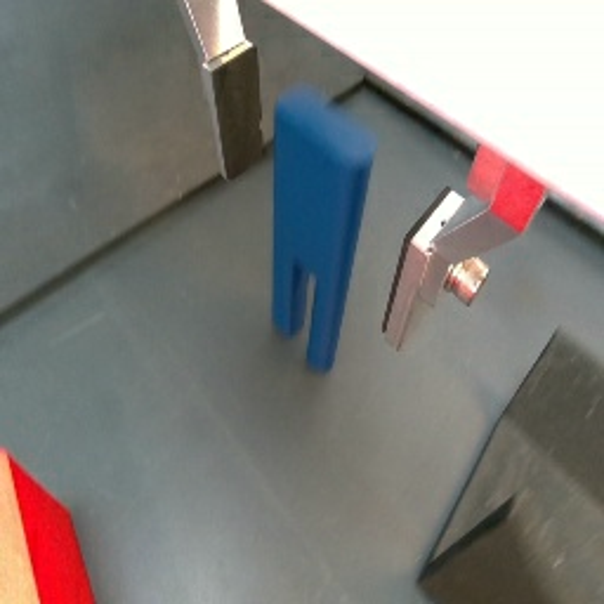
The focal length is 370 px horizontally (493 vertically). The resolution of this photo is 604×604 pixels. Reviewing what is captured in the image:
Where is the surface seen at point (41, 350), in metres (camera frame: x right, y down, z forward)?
(-0.133, 0.019, 0.191)

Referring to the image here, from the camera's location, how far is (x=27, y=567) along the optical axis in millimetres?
102

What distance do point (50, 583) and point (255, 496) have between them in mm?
77

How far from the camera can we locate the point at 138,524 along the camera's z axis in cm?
15.5

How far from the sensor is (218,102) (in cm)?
13.4

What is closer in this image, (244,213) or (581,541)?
(581,541)

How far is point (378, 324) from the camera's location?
212 mm

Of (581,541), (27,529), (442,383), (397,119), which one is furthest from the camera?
(397,119)

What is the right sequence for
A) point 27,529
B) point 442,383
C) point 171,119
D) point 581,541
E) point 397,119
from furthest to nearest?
1. point 397,119
2. point 171,119
3. point 442,383
4. point 581,541
5. point 27,529

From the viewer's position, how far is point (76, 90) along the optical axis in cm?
20.7

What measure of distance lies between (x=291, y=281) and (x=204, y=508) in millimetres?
85

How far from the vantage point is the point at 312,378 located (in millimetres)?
193

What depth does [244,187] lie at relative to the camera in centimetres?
26.4

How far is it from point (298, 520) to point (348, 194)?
0.11m

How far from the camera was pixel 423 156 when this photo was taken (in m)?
0.29

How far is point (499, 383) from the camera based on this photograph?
199mm

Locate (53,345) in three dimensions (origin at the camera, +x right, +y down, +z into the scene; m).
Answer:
(-0.128, 0.017, 0.193)

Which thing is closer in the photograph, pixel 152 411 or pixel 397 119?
pixel 152 411

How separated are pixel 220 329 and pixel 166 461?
0.06m

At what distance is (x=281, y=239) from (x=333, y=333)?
42 mm

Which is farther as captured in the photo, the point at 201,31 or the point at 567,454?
the point at 567,454

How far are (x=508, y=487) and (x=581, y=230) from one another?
0.583 ft

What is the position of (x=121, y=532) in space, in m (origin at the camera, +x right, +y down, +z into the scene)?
(-0.073, 0.072, 0.153)
